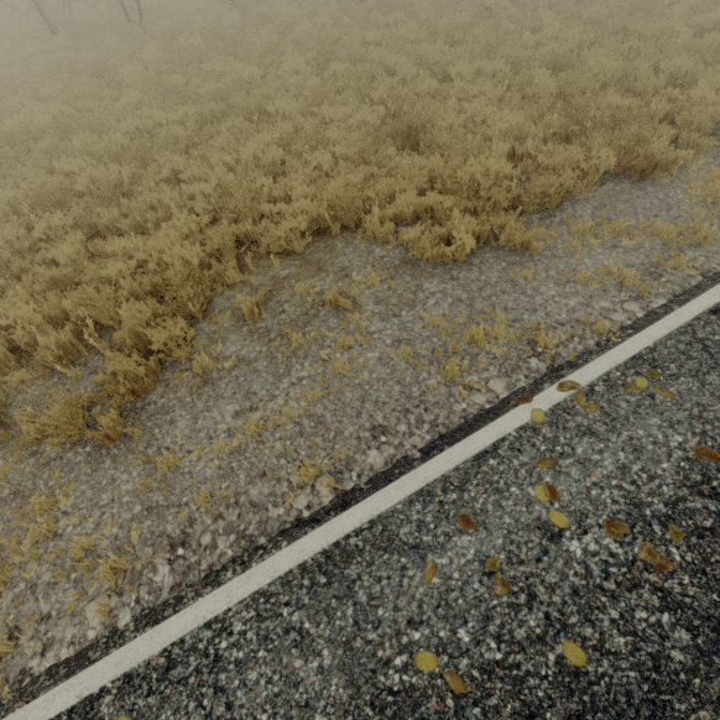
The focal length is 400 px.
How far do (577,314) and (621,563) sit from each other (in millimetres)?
2692

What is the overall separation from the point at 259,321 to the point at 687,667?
464 centimetres

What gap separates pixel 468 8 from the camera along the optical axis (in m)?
12.1

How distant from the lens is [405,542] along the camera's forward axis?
3140mm

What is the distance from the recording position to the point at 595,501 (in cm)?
319

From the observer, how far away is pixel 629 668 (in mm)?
2559

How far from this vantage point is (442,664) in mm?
2651

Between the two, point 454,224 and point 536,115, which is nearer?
point 454,224

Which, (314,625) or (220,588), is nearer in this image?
(314,625)

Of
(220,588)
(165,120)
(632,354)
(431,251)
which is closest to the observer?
(220,588)

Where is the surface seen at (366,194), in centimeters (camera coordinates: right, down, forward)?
(10, -265, 626)

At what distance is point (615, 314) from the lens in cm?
453

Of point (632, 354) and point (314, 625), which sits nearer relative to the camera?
point (314, 625)

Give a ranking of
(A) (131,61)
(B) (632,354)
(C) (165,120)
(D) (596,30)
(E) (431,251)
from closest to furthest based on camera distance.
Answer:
(B) (632,354)
(E) (431,251)
(C) (165,120)
(D) (596,30)
(A) (131,61)

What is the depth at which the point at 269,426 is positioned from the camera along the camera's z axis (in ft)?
13.3

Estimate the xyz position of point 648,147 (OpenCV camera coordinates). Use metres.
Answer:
(4.24, -3.13, 5.80)

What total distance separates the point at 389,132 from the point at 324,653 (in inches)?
329

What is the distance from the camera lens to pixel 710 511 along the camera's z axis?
3068 mm

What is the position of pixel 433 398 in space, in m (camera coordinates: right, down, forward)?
(0.75, 0.39, 4.09)

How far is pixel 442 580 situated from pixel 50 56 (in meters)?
17.7

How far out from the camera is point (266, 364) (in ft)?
14.9

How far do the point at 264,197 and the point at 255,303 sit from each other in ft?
7.50

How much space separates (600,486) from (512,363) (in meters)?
1.45
